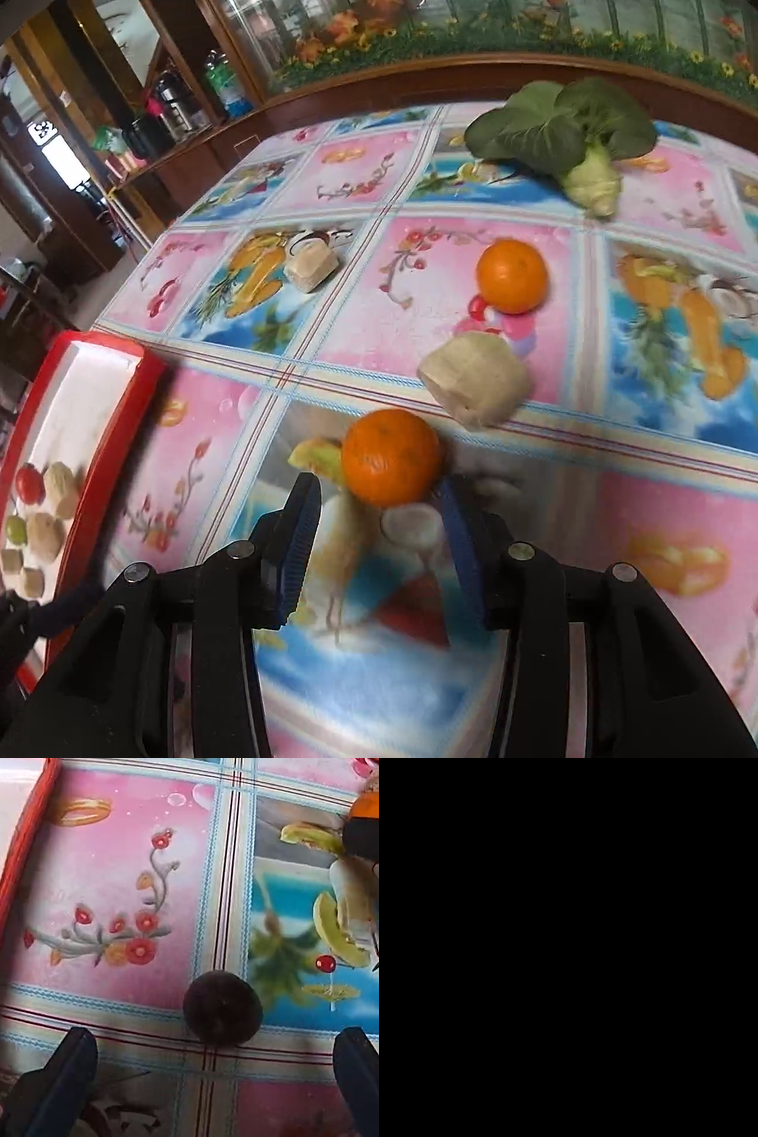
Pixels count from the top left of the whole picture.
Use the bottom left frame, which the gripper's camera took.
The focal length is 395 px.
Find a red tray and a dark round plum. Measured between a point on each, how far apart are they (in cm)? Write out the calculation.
Red tray: at (15, 872), depth ≈ 13.2 cm
Dark round plum: at (223, 1008), depth ≈ 12.4 cm
Offset across the image ≈ 8.9 cm
Depth offset = 13.2 − 12.4 = 0.8 cm
Straight-line distance = √(offset across the image² + depth offset²) = √(8.9² + 0.8²) = 8.9 cm
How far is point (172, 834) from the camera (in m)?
0.183
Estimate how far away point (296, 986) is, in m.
0.154
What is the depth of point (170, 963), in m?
0.151
